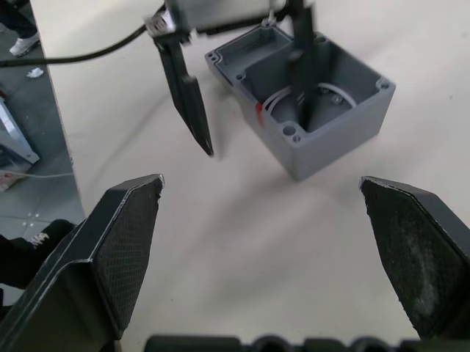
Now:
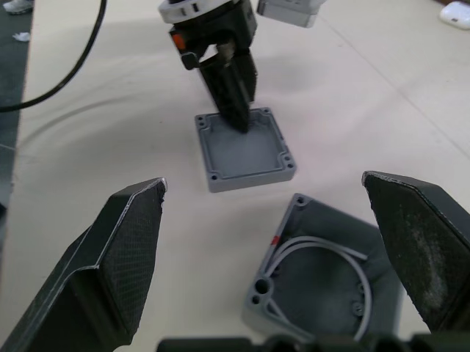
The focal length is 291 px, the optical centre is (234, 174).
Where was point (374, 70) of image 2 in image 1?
out of view
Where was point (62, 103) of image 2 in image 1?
[90, 92]
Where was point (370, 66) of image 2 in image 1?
out of view
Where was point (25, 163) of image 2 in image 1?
[81, 146]
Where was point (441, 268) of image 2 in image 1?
on the gripper
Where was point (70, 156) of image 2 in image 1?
[114, 128]
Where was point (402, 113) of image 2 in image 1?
out of view
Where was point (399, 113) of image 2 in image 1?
out of view
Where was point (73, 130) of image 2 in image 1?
[108, 108]
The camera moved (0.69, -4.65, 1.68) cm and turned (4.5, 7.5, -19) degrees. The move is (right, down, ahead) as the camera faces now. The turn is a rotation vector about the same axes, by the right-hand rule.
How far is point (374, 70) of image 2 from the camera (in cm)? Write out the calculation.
Match in image 1: out of view, so can't triangulate
Depth by eye ≈ 34.5 cm
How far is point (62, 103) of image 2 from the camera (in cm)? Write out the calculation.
Match in image 1: (90, 92)
Lens distortion: small
Without the rotation = (90, 92) rotated by (-4.5, -7.5, 19) degrees = (78, 61)
Disparity in y = 61 - 103 = -42 px
Pixels from centre = 61 - 174 = -113 px
Depth = (focal length × move down - pixels from centre × move ahead) / disparity = (291 × (-4.65) - (-113) × 1.68) / (-42) = (-1353.15 - (-189.84)) / (-42) = -1163.31 / (-42) = 27.7 cm
